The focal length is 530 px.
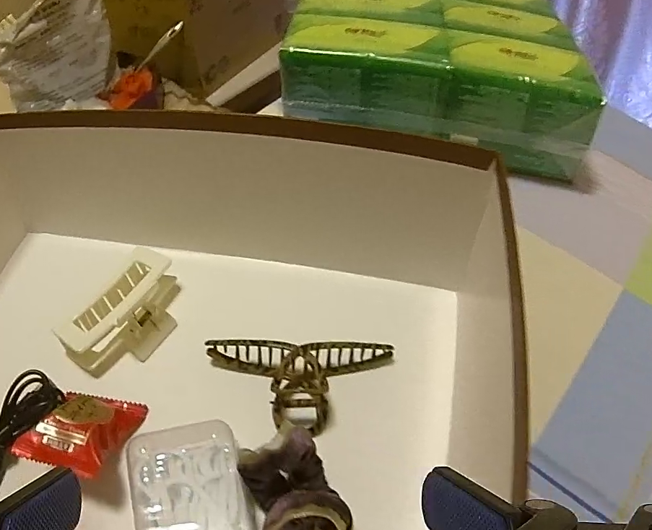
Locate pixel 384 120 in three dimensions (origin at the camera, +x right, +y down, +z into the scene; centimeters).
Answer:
(4.9, -11.6, 42.4)

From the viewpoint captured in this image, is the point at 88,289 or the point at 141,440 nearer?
the point at 141,440

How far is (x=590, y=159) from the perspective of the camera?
0.47m

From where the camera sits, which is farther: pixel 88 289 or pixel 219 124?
pixel 88 289

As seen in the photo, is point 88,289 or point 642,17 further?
point 642,17

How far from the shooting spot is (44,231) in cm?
38.3

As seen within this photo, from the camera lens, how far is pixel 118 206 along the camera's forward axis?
13.79 inches

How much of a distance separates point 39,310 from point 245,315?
14.6 cm

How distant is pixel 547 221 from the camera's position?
412 mm

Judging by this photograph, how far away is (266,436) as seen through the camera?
0.926 feet

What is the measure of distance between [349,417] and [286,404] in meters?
0.04

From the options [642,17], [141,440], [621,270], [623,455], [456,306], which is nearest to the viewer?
[141,440]

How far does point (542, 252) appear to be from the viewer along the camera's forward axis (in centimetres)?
38.8

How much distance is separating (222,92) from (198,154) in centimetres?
91.9

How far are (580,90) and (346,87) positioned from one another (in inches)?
7.36

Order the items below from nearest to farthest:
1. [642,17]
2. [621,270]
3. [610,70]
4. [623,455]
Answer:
[623,455] → [621,270] → [642,17] → [610,70]

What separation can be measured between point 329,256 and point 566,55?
0.938 ft

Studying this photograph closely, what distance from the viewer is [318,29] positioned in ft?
1.36

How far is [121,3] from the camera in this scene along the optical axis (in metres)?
1.01

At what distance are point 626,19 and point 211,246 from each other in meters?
1.33

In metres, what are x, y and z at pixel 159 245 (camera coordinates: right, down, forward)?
(-0.117, -0.015, 0.374)

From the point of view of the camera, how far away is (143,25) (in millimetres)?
1031

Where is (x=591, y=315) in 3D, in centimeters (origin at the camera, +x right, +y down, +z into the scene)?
(19.0, 3.0, 35.0)
